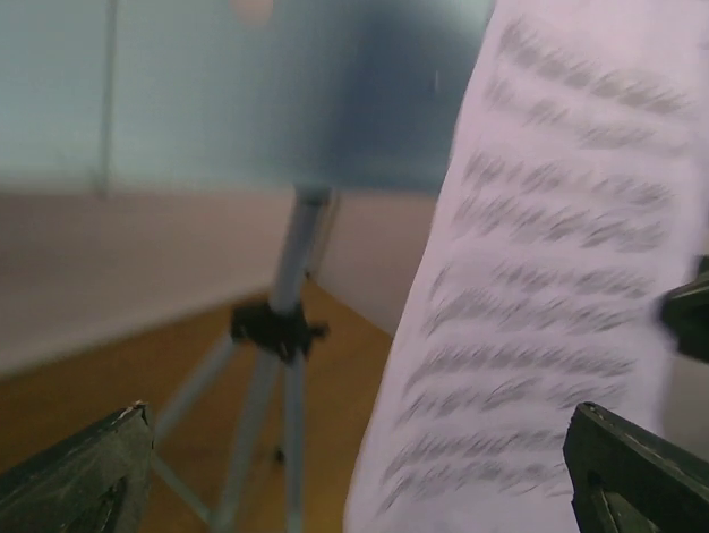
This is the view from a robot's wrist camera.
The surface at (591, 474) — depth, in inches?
3 in.
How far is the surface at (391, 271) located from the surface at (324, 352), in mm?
243 mm.
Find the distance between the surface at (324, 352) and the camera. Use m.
0.80 m.
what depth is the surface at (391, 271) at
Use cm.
95 cm.
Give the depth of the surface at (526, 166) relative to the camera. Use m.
0.19 m.
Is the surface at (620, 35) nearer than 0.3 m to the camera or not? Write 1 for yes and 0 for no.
1
